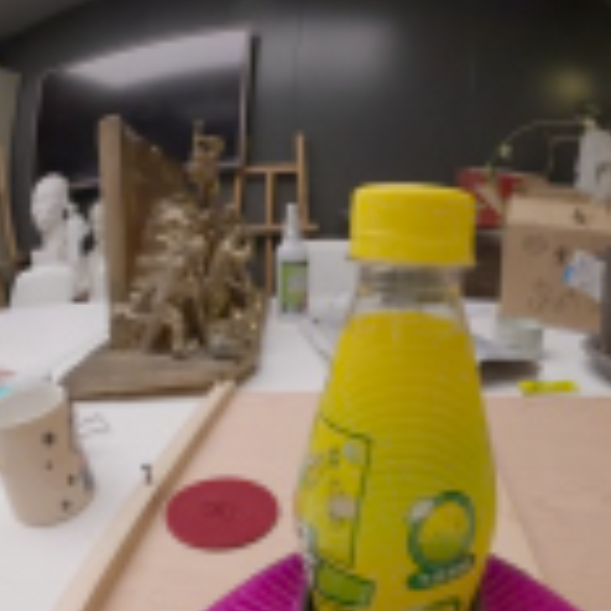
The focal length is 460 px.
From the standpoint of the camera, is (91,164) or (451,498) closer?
(451,498)

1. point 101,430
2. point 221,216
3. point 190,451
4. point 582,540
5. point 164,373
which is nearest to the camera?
point 582,540

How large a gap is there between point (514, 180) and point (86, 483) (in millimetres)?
2152

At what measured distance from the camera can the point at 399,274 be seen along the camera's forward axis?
0.340 ft

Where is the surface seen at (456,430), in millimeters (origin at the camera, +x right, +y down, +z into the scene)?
(35, 29, 100)

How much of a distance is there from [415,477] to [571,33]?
3.276 m

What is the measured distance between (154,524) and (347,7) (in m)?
2.854

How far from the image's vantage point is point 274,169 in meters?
2.474

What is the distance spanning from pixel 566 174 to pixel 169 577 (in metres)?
2.873

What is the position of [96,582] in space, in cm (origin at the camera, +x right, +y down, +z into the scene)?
(-14.2, 16.2, 22.5)

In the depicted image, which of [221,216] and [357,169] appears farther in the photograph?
[357,169]

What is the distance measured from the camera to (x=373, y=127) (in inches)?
96.75

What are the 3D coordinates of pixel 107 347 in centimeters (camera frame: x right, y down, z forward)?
(-33.0, 5.6, 70.0)

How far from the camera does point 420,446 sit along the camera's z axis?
98 mm

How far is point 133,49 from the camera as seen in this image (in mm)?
2371

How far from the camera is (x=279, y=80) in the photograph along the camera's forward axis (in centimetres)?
244.7

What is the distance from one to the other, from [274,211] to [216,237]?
6.058 feet

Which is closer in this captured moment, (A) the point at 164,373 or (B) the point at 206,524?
(B) the point at 206,524

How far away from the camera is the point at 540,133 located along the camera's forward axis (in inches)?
93.14

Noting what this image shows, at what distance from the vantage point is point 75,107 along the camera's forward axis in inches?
96.39

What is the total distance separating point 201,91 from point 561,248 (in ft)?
7.395

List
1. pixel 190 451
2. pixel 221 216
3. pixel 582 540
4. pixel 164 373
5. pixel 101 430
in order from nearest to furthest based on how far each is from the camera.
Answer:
pixel 582 540 < pixel 190 451 < pixel 101 430 < pixel 164 373 < pixel 221 216

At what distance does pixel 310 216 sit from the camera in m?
2.567
